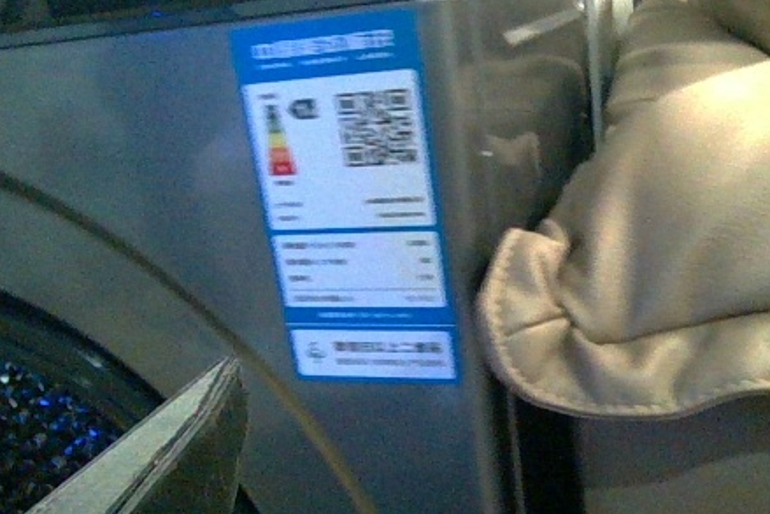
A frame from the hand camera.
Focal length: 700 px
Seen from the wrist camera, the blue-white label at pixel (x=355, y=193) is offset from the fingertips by 0.04 meters to the left.
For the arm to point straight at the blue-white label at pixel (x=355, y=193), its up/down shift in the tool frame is 0.05 meters down.
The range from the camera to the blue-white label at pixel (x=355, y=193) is 0.24 meters.
